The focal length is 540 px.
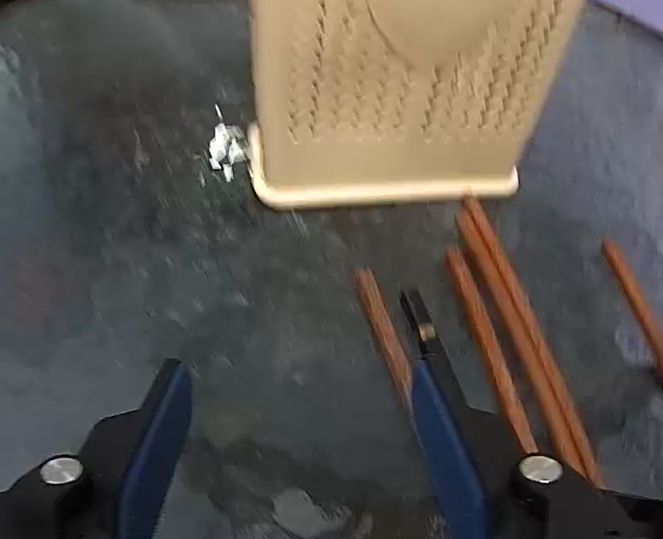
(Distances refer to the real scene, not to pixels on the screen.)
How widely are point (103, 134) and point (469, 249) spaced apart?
7.97 inches

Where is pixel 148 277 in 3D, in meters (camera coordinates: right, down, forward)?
(-0.075, 0.004, 0.212)

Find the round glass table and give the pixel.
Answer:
(0, 209)

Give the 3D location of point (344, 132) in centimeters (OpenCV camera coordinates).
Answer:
(0.6, -5.7, 21.8)

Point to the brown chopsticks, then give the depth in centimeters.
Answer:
[523,344], 19.8 centimeters

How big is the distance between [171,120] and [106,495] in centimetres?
24.8

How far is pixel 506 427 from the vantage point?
0.300 ft

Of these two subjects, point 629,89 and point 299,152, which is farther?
point 629,89

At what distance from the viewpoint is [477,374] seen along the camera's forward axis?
0.640ft

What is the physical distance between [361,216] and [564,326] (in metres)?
0.10

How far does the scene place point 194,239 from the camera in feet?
0.75

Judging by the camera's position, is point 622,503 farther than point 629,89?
No

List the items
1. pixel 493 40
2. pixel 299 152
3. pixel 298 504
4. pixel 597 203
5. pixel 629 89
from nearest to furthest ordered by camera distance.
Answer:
pixel 298 504 → pixel 493 40 → pixel 299 152 → pixel 597 203 → pixel 629 89

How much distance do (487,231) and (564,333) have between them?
2.26 inches

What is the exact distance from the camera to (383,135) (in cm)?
22.2

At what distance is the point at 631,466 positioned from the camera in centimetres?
17.2

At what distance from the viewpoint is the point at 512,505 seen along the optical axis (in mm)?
73

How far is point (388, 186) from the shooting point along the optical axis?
247 mm

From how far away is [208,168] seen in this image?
0.26m
